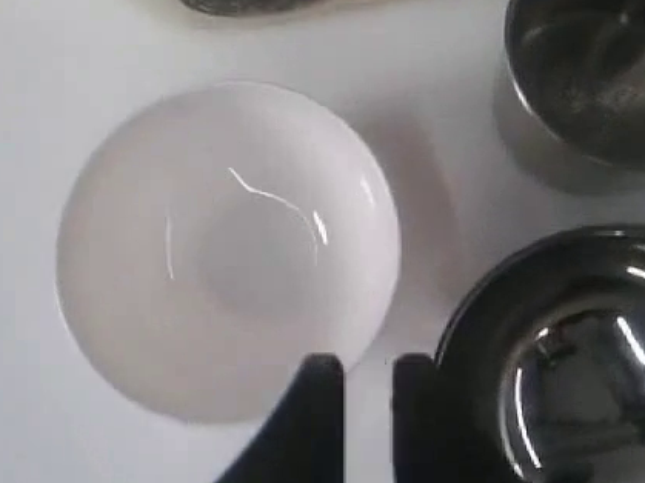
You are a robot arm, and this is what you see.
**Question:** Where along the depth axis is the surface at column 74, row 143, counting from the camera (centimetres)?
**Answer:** Around 32.0 cm.

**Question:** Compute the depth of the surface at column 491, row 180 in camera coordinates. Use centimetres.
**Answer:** About 29.7 cm from the camera.

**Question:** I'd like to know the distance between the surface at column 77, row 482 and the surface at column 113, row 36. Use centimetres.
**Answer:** Best guess: 18.0 cm.

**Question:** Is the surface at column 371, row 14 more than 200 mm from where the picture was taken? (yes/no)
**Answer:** yes

